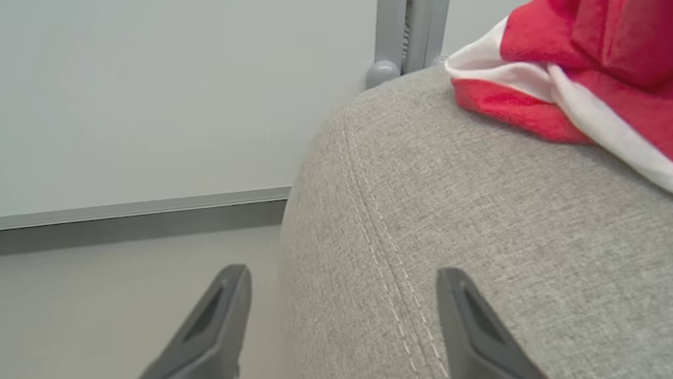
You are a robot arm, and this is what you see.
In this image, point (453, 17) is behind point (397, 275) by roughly 40 centimeters.
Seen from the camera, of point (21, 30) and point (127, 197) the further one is point (127, 197).
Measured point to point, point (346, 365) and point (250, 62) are 45 centimeters apart.
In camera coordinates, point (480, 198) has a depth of 17 centimeters.
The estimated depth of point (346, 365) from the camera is 16 centimeters.
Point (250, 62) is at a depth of 55 centimeters.
